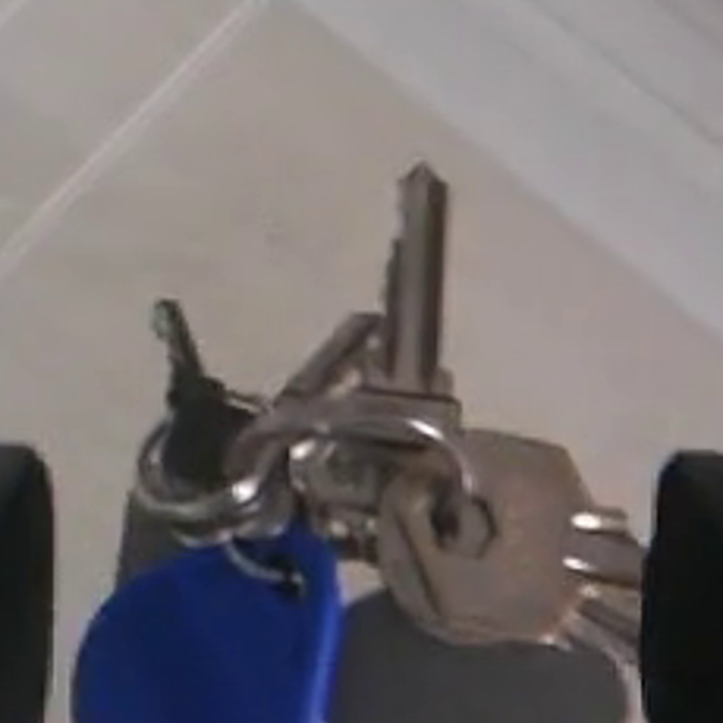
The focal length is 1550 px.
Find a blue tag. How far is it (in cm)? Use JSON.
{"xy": [209, 683], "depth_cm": 17.9}
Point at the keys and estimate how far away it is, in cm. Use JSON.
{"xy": [397, 507], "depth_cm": 18.7}
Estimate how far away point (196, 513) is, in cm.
18.1
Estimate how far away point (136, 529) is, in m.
0.189
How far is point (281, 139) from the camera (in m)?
0.288
